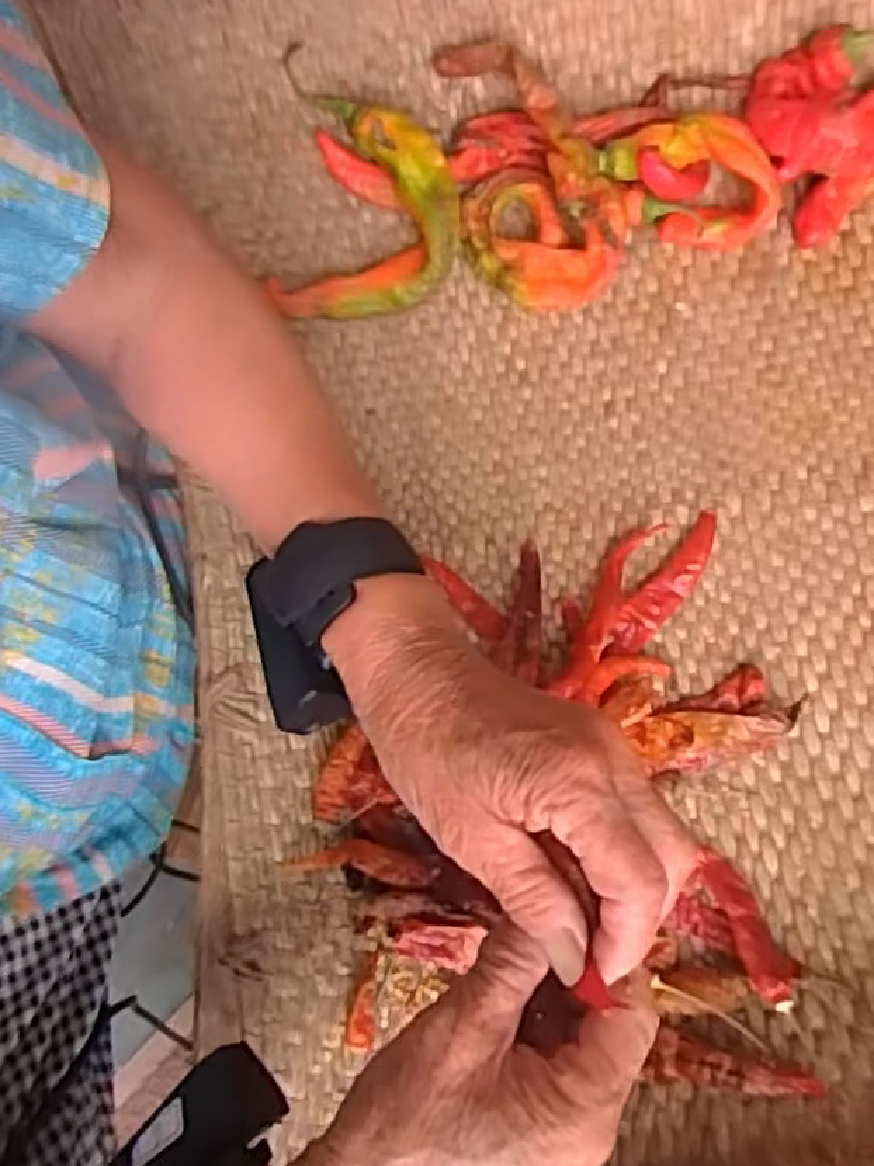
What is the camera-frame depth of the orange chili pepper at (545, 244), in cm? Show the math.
Edge pixels: (469, 191), (597, 297)
Physical size across the view ≈ 8.5 cm
Size in the image = sqrt((597 - 469)^2 + (297 - 191)^2) = 166 px
Focal length ≈ 930 px
Distance from the camera = focal length * physical size / size in the image = 930 * 8.5 / 166 = 47.6 cm
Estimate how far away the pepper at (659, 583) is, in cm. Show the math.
Edge pixels: (716, 531), (611, 648)
Physical size across the view ≈ 7.6 cm
Size in the image = sqrt((716 - 611)^2 + (648 - 531)^2) = 157 px
Distance from the camera = focal length * physical size / size in the image = 930 * 7.6 / 157 = 45.0 cm
